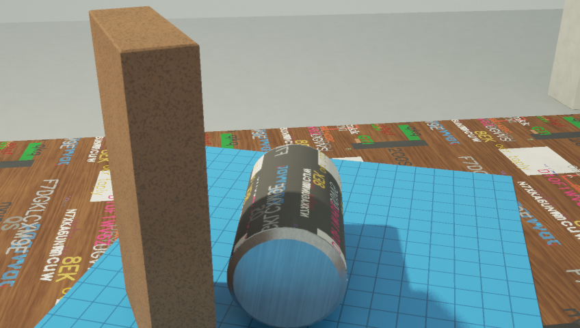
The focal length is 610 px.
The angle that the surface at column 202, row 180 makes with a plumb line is 0°.
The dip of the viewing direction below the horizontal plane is 25°.
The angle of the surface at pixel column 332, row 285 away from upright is 0°.
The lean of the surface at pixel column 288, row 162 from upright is 84°.
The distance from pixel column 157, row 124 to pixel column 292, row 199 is 12.0 cm.
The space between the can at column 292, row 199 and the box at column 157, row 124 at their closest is 1.7 cm.
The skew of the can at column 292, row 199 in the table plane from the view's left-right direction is 87°.
